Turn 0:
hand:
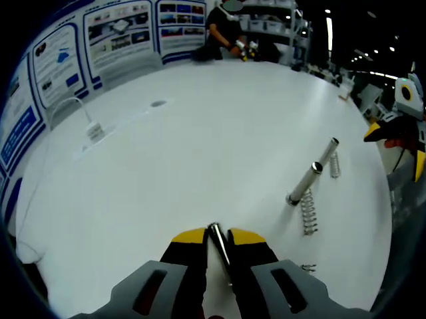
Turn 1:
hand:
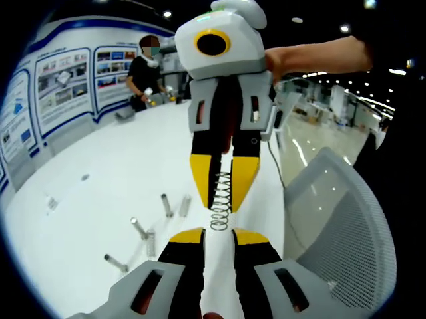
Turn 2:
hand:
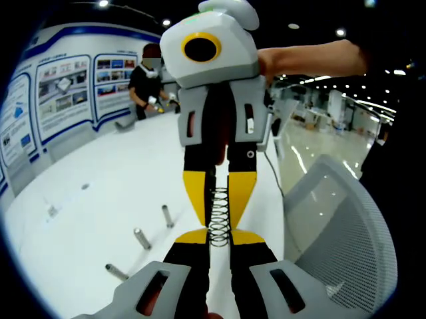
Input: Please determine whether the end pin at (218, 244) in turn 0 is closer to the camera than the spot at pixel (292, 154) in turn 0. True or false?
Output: true
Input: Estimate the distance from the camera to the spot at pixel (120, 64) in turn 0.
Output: 21.0 inches
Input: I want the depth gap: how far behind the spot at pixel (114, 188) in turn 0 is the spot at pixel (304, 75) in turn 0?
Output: 28.0 inches
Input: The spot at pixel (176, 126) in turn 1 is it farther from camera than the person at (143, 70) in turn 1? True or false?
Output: false
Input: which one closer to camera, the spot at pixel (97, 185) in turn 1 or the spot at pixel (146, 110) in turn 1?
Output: the spot at pixel (97, 185) in turn 1
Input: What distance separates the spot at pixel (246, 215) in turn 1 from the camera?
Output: 10.8 inches
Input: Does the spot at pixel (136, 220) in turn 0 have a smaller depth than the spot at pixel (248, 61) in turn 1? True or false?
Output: false
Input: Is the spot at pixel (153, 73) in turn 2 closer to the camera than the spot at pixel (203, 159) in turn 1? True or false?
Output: false
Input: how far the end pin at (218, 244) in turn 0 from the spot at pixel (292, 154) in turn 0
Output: 6.4 inches
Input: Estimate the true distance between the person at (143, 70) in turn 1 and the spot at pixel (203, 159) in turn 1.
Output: 59.4 inches
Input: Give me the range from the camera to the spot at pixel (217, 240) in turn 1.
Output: 8.8 inches
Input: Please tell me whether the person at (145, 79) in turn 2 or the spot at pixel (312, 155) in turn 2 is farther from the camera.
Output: the spot at pixel (312, 155) in turn 2
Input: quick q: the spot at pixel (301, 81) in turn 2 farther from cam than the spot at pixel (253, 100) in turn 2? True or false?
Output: true
